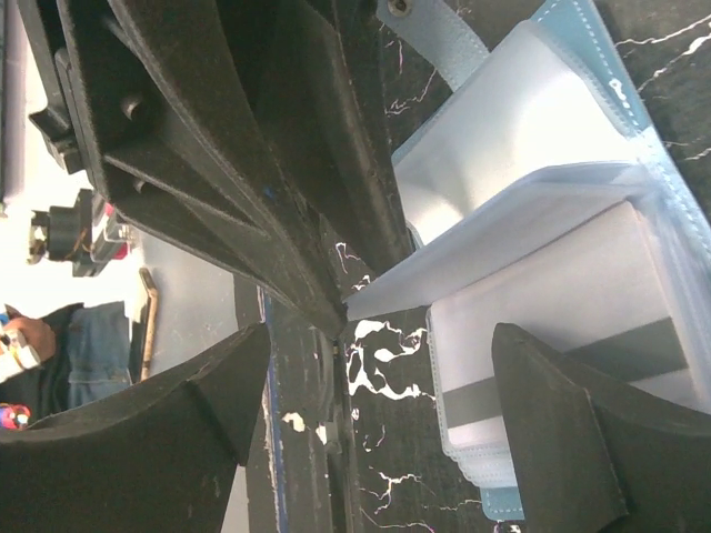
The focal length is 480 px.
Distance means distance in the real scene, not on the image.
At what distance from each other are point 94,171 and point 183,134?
3.0cm

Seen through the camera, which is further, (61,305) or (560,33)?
(61,305)

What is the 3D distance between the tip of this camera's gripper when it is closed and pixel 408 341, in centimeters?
8.0

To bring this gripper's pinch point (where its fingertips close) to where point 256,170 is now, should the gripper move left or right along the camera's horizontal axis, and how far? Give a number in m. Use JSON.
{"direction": "left", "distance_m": 0.031}

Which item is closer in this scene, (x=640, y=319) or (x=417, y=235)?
(x=640, y=319)

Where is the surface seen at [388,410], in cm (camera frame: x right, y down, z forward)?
(1.6, 7.1, 23.6)

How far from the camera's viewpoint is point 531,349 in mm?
112

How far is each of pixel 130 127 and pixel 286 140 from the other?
1.79 inches

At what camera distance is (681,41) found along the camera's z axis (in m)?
0.13

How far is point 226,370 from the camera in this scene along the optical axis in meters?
0.11

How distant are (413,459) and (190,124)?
0.579ft

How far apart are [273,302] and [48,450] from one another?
0.972 ft

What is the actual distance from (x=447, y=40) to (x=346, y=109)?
0.325 feet

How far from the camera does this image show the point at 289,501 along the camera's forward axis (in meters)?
0.33

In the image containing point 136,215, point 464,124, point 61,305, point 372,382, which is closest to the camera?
point 136,215

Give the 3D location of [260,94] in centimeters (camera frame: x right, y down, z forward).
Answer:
(-2.9, -5.2, 15.0)

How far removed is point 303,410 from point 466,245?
8.41 inches

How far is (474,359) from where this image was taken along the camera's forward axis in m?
0.16

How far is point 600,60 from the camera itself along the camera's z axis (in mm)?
141

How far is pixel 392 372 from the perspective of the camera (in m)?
0.23

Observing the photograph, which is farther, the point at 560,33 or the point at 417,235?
the point at 417,235

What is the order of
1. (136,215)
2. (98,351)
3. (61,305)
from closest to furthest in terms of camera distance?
(136,215) → (98,351) → (61,305)

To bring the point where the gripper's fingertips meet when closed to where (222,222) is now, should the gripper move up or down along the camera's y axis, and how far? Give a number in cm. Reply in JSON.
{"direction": "up", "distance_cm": 3.3}

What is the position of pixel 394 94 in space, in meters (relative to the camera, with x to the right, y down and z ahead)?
(0.020, -0.084, 0.236)

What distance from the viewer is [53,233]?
0.94 m

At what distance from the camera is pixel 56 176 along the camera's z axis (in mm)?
2051

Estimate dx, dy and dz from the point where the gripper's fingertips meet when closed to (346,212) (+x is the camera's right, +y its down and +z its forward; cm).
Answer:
(-1.1, -3.8, 0.6)
